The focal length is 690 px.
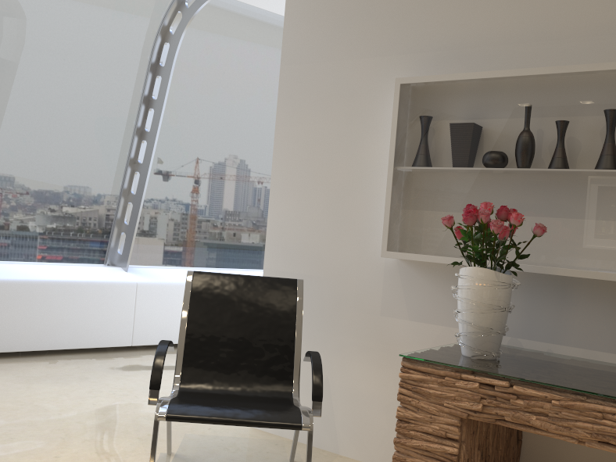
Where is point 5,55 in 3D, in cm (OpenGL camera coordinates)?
(-237, 138, -534)

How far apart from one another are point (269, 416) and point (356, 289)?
1.14 metres

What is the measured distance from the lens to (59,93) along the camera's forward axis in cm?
570

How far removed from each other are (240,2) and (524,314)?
4.03 meters

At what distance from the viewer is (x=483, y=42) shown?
3.49 m

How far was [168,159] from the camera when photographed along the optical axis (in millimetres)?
6558

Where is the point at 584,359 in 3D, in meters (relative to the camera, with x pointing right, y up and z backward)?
(1.22, -0.57, -3.12)

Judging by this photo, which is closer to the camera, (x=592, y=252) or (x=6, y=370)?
(x=592, y=252)

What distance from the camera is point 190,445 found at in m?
3.76

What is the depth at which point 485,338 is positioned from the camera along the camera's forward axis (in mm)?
2854

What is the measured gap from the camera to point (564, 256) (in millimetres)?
3059

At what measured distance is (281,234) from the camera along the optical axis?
4.15 m

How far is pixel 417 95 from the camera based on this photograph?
3493 mm

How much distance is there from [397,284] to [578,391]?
1.38 metres

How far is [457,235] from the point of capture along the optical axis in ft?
9.68

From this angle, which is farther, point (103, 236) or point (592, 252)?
point (103, 236)

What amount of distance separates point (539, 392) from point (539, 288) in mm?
878

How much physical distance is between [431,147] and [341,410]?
152 cm

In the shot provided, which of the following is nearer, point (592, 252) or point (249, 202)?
point (592, 252)

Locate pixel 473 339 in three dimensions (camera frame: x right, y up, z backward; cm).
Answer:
(67, -44, -287)

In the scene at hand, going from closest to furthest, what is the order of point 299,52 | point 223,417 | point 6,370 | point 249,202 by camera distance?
point 223,417
point 299,52
point 6,370
point 249,202

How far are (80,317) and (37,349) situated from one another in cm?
43

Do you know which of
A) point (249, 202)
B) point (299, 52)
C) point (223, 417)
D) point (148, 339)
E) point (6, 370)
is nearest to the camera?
point (223, 417)
